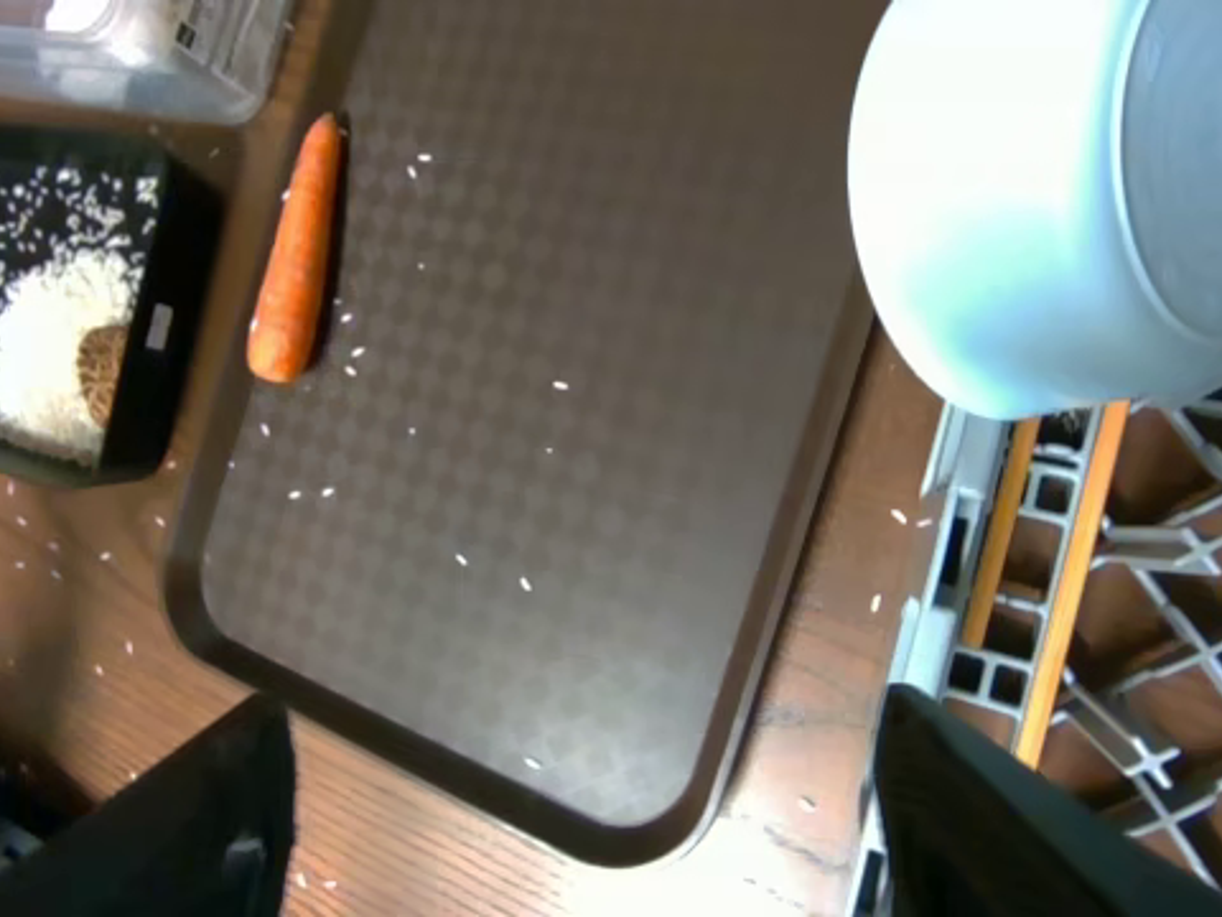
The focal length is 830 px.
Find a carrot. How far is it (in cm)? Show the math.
Pixel: (299, 263)
Endpoints: (271, 381), (333, 121)
Size in pixels = sqrt((333 - 271)^2 + (381 - 121)^2) = 267 px
True size: about 13.3 cm
Distance from the camera = focal length * true size / size in pixels = 830 * 13.3 / 267 = 41.3 cm
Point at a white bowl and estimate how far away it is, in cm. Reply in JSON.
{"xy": [1095, 138], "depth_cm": 15.3}
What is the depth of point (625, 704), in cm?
33.9
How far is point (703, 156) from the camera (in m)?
0.350
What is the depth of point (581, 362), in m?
0.360
